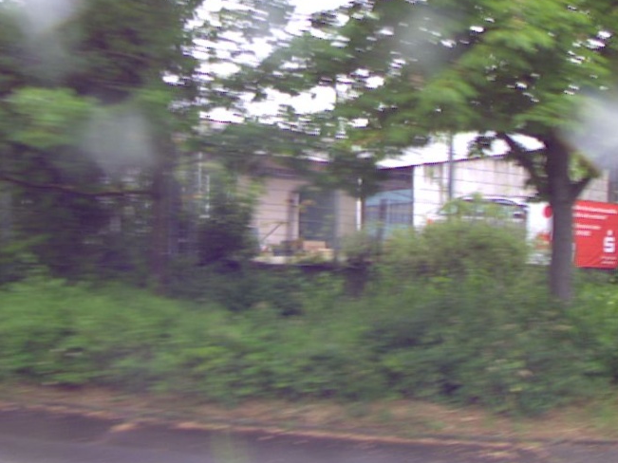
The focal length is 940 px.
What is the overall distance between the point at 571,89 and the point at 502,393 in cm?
258

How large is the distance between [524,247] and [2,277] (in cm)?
700

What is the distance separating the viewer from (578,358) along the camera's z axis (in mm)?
9592

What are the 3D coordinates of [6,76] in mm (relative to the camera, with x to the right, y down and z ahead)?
(-2829, -1395, 8700)

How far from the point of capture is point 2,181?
33.9 ft

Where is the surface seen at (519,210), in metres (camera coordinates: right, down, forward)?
(3.60, -0.34, 16.58)

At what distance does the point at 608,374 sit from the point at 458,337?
1.64m

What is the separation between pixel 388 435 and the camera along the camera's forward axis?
7892 mm

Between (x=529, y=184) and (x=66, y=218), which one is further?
(x=66, y=218)

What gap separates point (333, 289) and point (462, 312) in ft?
9.74

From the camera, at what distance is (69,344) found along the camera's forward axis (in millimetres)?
8133

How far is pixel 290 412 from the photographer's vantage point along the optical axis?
805cm

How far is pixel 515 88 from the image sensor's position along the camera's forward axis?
9.99 m

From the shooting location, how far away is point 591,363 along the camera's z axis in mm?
9342

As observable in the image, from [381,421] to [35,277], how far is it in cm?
354

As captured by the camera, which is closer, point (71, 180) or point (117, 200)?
point (71, 180)

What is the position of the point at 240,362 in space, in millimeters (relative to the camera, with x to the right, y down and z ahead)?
(-613, 1119, 8263)

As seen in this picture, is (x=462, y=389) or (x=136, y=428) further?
(x=462, y=389)

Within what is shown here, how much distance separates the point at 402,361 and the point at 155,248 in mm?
3421

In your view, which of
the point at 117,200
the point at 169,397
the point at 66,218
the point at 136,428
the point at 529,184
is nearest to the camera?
the point at 136,428

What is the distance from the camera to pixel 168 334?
874 centimetres

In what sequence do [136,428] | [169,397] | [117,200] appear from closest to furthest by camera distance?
1. [136,428]
2. [169,397]
3. [117,200]

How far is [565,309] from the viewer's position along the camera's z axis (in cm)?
988
